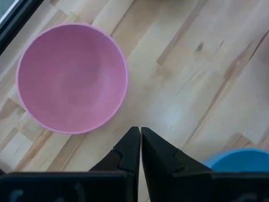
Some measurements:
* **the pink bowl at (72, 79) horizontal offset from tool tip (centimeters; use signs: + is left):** 9.6
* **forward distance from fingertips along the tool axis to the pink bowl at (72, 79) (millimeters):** 200
